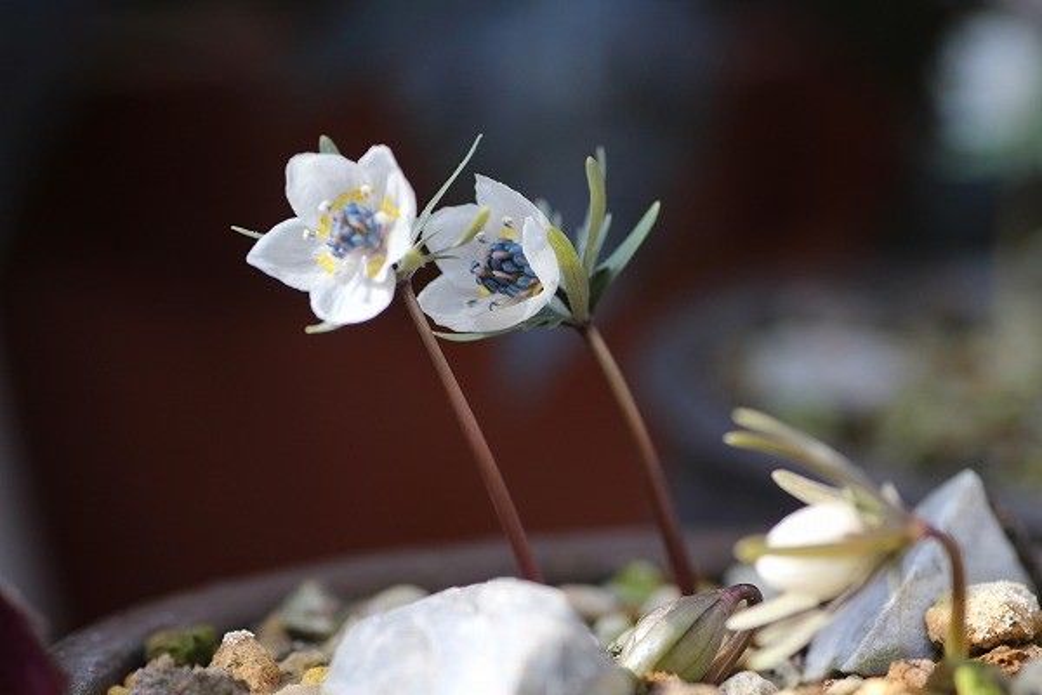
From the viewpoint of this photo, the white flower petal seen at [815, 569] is 24.7 cm away.
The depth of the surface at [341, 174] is 27.7 cm.
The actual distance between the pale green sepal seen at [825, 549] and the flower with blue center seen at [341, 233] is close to 6.6 cm.
